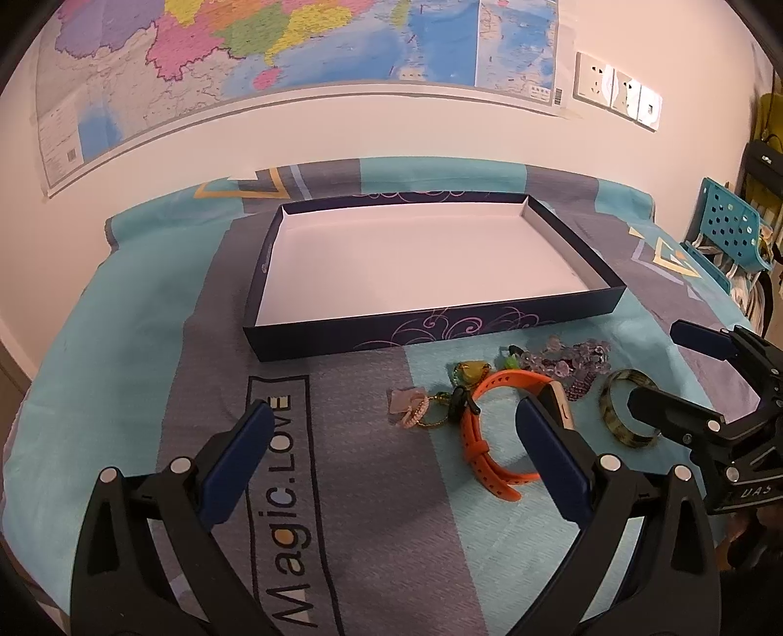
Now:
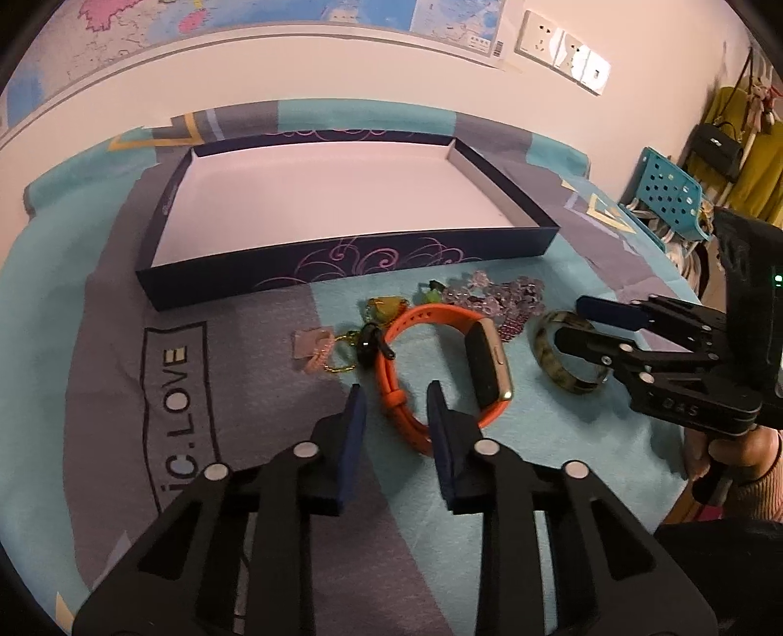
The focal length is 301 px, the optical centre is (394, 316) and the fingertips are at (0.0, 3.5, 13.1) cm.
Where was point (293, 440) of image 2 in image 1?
[385, 483]
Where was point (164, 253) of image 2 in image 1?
[267, 309]
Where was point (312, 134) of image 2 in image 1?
[396, 196]
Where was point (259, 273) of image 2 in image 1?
[359, 337]
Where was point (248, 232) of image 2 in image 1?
[346, 295]
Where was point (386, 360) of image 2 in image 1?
[472, 415]
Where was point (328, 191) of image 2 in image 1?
[416, 255]
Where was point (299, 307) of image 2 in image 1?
[394, 368]
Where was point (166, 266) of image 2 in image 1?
[274, 326]
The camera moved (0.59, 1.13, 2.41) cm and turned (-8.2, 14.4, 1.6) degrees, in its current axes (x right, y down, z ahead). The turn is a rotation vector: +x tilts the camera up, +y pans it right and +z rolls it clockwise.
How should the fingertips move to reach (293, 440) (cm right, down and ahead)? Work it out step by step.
Match in image 1: (385, 483)
Lens distortion: too large to triangulate
Depth by eye ≈ 11.5 cm
Right of the camera ≈ -4.2 cm
Down from the camera ≈ 5.3 cm
Offset = (right, down, depth) − fingertips = (-4.2, 5.3, 11.5) − (0.0, 3.5, 13.1) = (-4.2, 1.8, -1.6) cm
Between the fingers? maybe
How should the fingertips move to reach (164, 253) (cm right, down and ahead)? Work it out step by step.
Match in image 1: (267, 309)
Lens distortion: too large to triangulate
Depth by eye ≈ 15.8 cm
Right of the camera ≈ -15.6 cm
Down from the camera ≈ -4.3 cm
Offset = (right, down, depth) − fingertips = (-15.6, -4.3, 15.8) − (0.0, 3.5, 13.1) = (-15.6, -7.8, 2.7) cm
Between the fingers? no
